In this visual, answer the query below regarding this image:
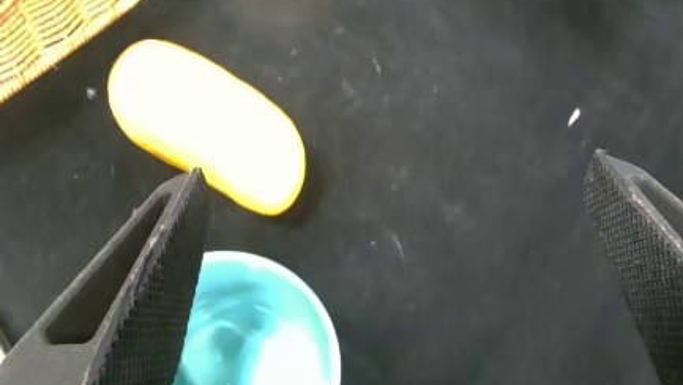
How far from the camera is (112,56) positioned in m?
0.307

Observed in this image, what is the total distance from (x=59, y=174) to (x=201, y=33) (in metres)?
0.120

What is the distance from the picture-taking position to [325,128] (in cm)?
31.5

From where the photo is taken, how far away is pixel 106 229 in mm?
269

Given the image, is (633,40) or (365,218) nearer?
(365,218)

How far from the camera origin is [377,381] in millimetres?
263

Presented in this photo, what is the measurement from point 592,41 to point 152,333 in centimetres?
39.8

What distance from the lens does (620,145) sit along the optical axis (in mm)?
352

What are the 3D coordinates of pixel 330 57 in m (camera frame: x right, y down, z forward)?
(-0.007, -0.089, 0.336)

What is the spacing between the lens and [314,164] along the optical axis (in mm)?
305

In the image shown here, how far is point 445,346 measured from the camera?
0.277 metres

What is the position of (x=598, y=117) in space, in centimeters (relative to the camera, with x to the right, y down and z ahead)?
(18.4, -5.3, 35.8)

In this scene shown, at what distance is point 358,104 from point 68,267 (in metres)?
0.188

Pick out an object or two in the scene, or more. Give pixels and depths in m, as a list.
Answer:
- mug [248, 371]: 0.250 m

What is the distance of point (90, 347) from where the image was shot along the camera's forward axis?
7.4 centimetres

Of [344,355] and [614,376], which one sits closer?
[344,355]

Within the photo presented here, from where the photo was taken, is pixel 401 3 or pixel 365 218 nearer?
pixel 365 218

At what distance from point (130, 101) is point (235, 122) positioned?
0.055 meters
